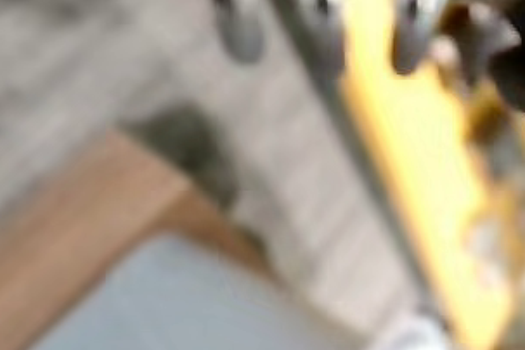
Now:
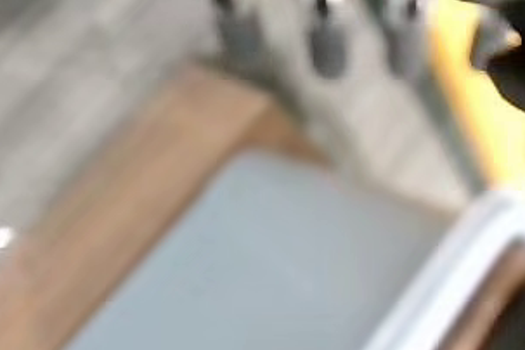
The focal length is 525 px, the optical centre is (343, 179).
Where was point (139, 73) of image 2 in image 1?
[57, 137]
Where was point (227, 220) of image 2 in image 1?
[124, 317]
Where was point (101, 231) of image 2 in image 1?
out of view
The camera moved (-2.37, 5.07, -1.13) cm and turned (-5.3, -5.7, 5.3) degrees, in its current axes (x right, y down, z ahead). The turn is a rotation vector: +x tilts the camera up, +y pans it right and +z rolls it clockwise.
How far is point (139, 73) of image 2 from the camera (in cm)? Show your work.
Match in image 1: (57, 137)
Lens distortion: small
Corrected for the turn = (57, 137) rotated by (5.3, 5.7, -5.3) degrees = (114, 114)
Shift in y = 114 - 73 = 41 px
Pixels from centre = 114 - 179 = -65 px
Depth = (focal length × move down - pixels from centre × move ahead) / shift = (525 × 5.07 - (-65) × (-1.13)) / 41 = (2661.75 - 73.45) / 41 = 2588.3 / 41 = 63.1 cm
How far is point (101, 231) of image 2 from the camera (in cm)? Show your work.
Match in image 1: out of view, so can't triangulate
Estimated depth ≈ 54.7 cm
